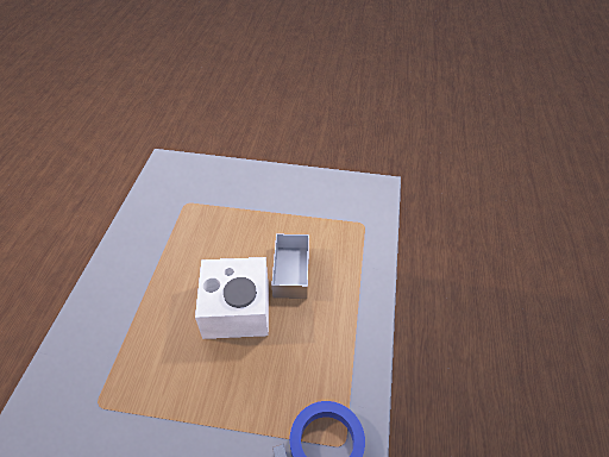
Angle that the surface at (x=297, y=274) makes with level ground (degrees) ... 0°
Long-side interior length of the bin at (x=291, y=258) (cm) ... 11.3 cm
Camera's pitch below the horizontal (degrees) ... 50°
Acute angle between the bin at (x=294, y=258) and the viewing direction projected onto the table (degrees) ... 1°
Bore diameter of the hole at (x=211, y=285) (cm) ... 2.9 cm
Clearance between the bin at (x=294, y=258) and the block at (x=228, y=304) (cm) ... 0.8 cm
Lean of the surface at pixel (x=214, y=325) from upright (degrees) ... 0°
